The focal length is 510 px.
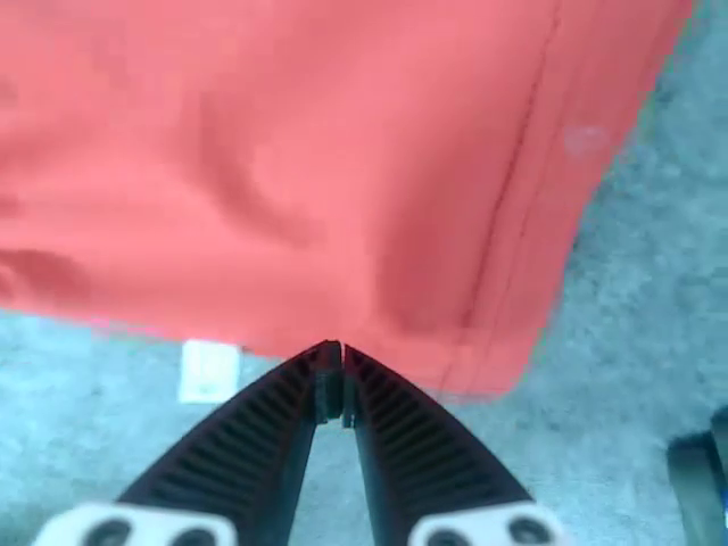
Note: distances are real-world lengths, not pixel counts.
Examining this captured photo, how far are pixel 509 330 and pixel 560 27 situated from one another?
7.7 centimetres

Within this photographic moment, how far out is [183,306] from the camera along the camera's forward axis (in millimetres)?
151

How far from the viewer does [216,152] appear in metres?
0.125

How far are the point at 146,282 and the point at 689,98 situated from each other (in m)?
0.141

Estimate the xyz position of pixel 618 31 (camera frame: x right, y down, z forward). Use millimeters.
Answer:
(48, -48, 101)

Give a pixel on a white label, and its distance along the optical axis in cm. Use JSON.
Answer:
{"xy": [211, 371], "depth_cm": 16.8}

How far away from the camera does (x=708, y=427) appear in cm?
15.8

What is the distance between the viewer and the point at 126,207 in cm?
13.5

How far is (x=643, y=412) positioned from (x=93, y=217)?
0.552ft

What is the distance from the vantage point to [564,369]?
0.151 meters

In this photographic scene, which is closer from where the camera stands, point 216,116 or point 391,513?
point 391,513

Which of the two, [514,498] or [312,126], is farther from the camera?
[312,126]

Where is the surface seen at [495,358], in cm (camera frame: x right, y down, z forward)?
(3.5, 2.5, 14.9)

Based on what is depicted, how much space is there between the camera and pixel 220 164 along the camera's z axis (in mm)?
126

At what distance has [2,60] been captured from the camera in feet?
0.383

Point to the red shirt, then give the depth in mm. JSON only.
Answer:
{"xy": [286, 171], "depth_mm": 126}

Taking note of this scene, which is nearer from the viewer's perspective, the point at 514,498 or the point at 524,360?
the point at 514,498

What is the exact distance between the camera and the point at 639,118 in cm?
11.0
